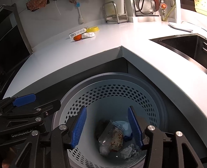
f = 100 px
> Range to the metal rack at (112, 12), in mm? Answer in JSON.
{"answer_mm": 543}
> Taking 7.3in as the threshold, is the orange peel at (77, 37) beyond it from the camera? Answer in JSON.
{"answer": true}
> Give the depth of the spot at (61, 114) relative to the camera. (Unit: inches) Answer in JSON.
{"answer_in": 9.3}
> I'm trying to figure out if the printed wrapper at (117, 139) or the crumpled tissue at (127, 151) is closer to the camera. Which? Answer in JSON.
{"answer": "crumpled tissue"}
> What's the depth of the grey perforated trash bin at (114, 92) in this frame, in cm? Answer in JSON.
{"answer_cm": 31.6}
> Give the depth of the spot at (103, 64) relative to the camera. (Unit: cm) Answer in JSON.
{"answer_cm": 28.1}
